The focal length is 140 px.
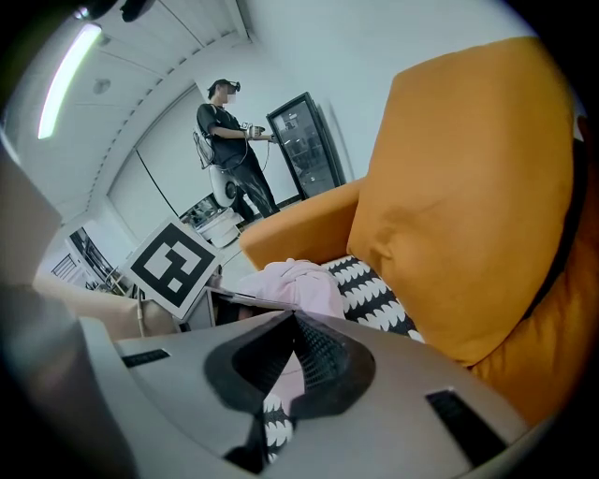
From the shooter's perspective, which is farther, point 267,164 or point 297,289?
point 267,164

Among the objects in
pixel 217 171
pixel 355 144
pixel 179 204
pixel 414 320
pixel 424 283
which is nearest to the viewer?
pixel 424 283

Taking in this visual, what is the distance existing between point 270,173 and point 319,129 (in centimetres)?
130.7

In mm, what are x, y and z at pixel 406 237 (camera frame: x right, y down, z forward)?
(149, -6, 168)

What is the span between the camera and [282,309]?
0.16 metres

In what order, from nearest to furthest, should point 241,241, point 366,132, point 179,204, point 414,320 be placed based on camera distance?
point 414,320 < point 241,241 < point 366,132 < point 179,204

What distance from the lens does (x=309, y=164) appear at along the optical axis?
106.7 centimetres

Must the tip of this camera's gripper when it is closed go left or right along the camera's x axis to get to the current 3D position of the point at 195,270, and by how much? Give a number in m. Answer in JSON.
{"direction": "left", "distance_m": 0.078}

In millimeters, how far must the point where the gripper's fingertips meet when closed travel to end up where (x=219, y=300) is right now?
73

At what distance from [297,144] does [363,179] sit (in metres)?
0.90

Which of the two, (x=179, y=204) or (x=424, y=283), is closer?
(x=424, y=283)

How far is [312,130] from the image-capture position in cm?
86.6

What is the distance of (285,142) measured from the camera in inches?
39.85

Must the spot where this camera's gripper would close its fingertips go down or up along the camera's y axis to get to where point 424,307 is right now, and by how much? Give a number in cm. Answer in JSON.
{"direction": "down", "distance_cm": 3.4}

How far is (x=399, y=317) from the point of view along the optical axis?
0.20m

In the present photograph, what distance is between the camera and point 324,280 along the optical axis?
0.22m

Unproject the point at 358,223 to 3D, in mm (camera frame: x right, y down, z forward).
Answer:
(128, -39, 287)

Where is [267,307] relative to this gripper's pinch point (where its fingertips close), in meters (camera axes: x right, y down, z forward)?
(-0.028, 0.020, 0.041)

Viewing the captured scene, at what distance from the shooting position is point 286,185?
211.1cm

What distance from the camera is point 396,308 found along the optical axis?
0.22 metres

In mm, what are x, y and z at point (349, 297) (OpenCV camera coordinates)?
(110, 123, 286)

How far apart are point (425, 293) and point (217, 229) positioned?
2.27m

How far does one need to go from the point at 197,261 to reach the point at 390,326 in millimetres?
295

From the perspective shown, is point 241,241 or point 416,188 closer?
point 416,188

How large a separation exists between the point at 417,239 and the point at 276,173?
2159mm

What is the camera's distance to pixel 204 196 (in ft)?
7.33

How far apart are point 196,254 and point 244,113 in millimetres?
2256
